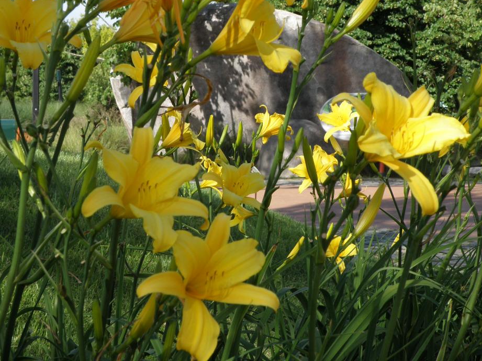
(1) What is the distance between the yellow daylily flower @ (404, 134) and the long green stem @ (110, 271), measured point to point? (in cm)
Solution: 25.0
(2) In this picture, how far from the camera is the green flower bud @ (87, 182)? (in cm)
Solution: 61.7
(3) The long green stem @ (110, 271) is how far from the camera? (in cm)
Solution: 61.8
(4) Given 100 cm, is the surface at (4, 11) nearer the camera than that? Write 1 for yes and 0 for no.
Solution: 1
